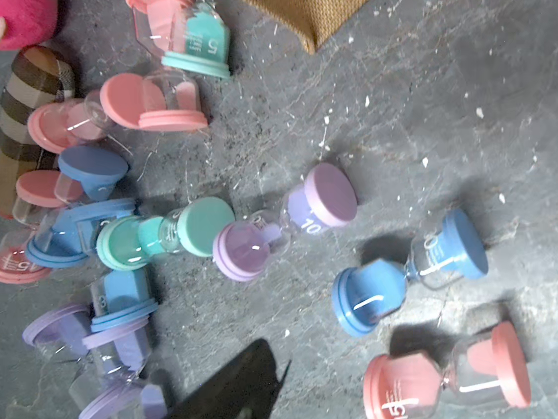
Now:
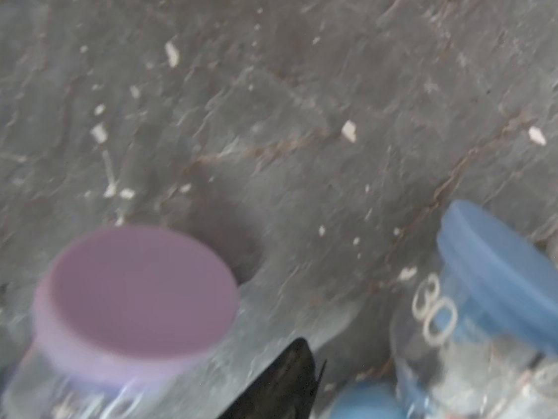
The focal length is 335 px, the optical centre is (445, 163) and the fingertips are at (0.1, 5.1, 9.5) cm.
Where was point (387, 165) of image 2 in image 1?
[435, 183]
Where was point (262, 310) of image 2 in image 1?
[362, 220]
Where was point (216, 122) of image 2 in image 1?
[373, 135]
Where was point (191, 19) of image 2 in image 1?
[380, 91]
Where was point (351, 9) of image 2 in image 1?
[444, 114]
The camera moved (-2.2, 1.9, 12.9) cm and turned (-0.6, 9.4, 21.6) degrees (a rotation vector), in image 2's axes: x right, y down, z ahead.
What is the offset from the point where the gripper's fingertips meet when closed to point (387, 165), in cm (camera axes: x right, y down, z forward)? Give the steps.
Match in image 1: (435, 183)
Lens distortion: small, but non-square pixels can throw off triangulation
Estimated depth ≈ 10.9 cm
Right of the camera = (x − centre x) × depth / focal length = (387 − 445) × 10.9 / 335 = -1.9 cm
Down from the camera = (y − centre y) × depth / focal length = (165 − 163) × 10.9 / 335 = 0.1 cm
From the fingertips = (right, down, depth) − fingertips = (-1.9, 0.1, 10.9) − (0.1, 5.1, 9.5) = (-2.0, -5.0, 1.4) cm
Between the fingers? no
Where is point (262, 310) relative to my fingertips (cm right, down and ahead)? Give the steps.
Match in image 1: (362, 220)
Lens distortion: small
Corrected for the turn = (362, 220) rotated by (0.6, -9.4, -21.6) degrees = (330, 258)
Disparity in x = 330 − 262 = 68 px
Pixels from centre = 330 − 445 = -115 px
Depth = (focal length × move right − pixels from centre × move ahead) / disparity = (335 × (-2.2) − (-115) × 12.9) / 68 = (-737 − (-1483.5)) / 68 = 746.5 / 68 = 11.0 cm
Right of the camera ≈ -6.0 cm
Down from the camera ≈ 4.5 cm
From the fingertips = (right, down, depth) − fingertips = (-6.0, 4.5, 11.0) − (0.1, 5.1, 9.5) = (-6.1, -0.6, 1.5) cm
Between the fingers? no
